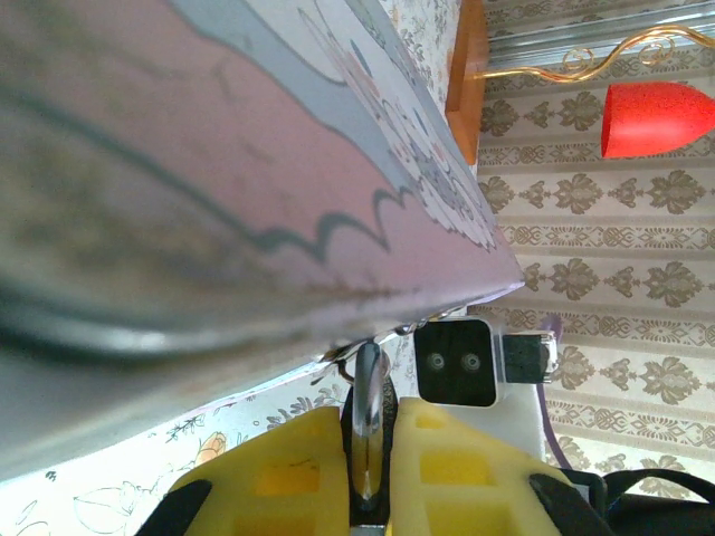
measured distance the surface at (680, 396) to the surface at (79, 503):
74.2 cm
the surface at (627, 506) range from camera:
21.2 cm
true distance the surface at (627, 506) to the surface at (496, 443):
19.7 cm
